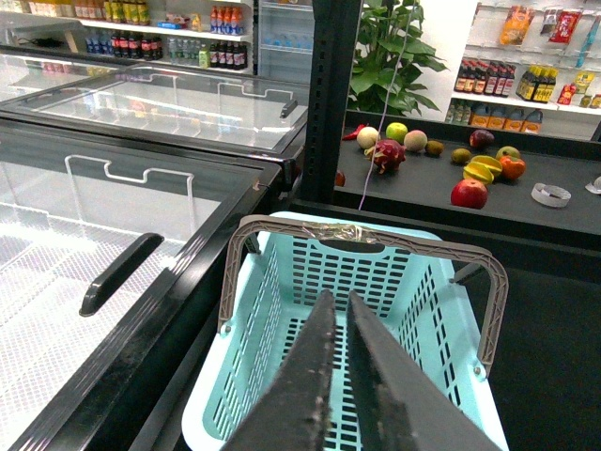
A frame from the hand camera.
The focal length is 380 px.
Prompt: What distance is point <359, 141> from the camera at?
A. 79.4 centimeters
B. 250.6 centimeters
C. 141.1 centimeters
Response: C

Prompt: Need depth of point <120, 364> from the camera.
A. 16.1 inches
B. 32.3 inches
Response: A

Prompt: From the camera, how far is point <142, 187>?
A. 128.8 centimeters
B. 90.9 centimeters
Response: B

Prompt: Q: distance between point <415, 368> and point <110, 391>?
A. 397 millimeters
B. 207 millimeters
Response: A

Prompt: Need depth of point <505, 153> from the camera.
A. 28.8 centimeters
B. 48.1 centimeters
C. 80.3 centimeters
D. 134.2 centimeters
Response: D

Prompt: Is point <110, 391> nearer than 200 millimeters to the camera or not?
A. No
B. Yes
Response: A

